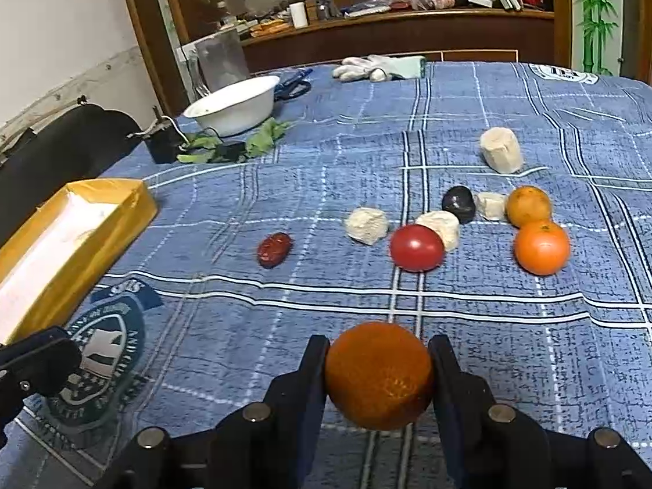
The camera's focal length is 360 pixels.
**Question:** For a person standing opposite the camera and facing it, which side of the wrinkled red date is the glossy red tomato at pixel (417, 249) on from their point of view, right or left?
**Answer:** left

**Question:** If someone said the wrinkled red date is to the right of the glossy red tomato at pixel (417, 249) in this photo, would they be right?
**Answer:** no

